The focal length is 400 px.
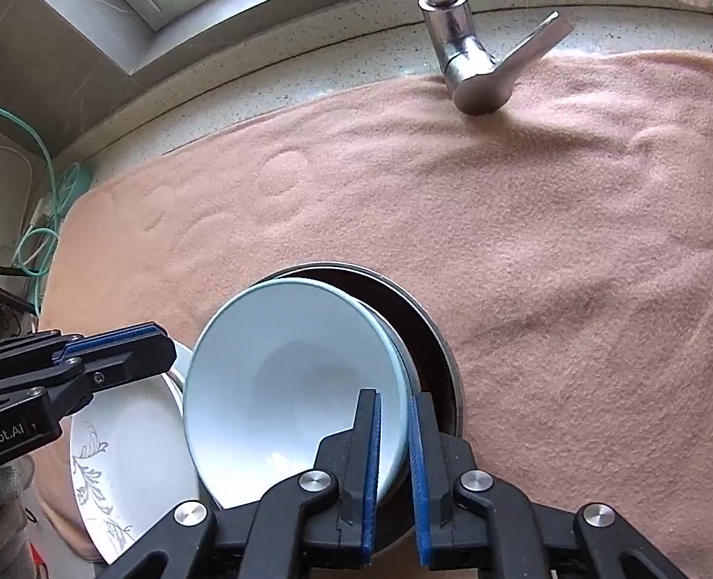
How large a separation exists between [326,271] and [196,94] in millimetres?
456

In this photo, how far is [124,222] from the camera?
405 mm

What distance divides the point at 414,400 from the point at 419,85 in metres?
0.27

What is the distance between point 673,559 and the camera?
0.442ft

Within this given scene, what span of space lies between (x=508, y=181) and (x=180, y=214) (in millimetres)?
294

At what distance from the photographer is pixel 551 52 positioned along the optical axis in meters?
0.30

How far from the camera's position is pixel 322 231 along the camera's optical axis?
0.931 ft

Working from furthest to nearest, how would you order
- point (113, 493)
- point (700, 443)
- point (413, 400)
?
1. point (113, 493)
2. point (700, 443)
3. point (413, 400)

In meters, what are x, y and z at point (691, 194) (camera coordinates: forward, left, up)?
(0.186, -0.214, 0.064)

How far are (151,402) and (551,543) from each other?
1.007ft

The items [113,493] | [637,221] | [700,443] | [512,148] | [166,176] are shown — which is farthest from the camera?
[166,176]

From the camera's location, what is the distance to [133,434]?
284 millimetres

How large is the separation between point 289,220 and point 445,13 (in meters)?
0.19

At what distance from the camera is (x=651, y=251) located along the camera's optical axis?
19.2cm

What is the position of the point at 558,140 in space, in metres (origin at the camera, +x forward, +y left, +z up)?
(0.231, -0.134, 0.102)

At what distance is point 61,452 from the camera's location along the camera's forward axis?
35.7 cm

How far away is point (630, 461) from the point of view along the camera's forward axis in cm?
16.6

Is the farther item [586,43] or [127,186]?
[127,186]

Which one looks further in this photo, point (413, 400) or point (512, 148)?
point (512, 148)

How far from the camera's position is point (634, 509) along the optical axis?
156mm

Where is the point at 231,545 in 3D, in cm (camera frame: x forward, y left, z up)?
(6.4, 2.5, -4.9)

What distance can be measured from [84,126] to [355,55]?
1.644 feet

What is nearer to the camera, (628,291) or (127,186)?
(628,291)
